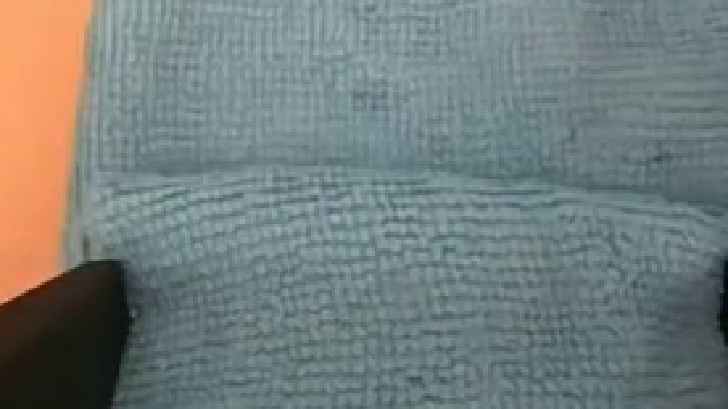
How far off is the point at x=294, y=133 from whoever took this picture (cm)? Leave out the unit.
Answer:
11.5
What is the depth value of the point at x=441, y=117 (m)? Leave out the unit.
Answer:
0.116
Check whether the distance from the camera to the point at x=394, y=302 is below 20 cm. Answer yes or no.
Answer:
Yes.
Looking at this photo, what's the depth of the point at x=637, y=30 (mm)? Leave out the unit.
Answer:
119
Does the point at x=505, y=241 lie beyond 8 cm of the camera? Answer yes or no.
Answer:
Yes.
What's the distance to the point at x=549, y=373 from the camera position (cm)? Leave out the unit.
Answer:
10.4
